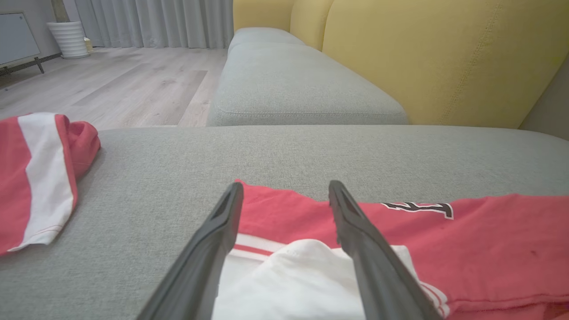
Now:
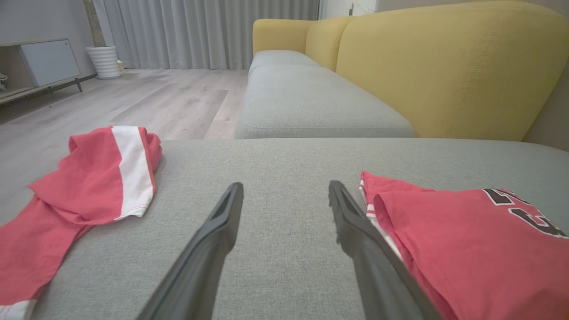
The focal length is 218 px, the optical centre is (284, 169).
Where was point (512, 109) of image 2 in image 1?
[513, 93]
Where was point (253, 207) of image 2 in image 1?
hidden
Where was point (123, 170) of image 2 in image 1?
[32, 174]
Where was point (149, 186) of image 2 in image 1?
[68, 197]
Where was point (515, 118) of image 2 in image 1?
[515, 104]
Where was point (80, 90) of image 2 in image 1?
[41, 71]
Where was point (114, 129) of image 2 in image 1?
[21, 118]
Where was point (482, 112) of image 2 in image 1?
[482, 96]
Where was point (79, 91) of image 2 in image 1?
[40, 72]
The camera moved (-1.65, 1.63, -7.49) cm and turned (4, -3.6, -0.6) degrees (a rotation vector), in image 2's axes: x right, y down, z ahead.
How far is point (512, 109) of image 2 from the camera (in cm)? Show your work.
Match in image 1: (513, 93)
Lens distortion: too large to triangulate
Depth by eye ≈ 56.8 cm
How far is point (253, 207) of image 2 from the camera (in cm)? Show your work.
Match in image 1: hidden, so can't triangulate
Depth by eye ≈ 26.8 cm
